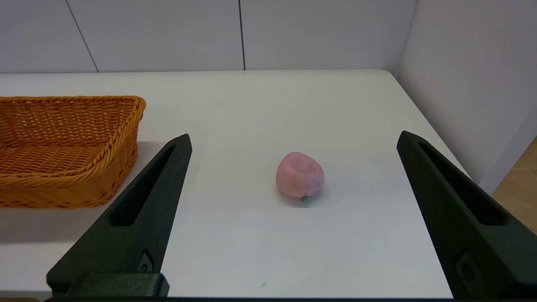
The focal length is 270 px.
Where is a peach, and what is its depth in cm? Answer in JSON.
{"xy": [300, 175], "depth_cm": 31.4}
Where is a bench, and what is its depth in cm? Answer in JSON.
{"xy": [269, 97], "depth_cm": 57.7}
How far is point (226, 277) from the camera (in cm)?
27.0
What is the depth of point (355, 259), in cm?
28.0
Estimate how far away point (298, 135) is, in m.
0.460
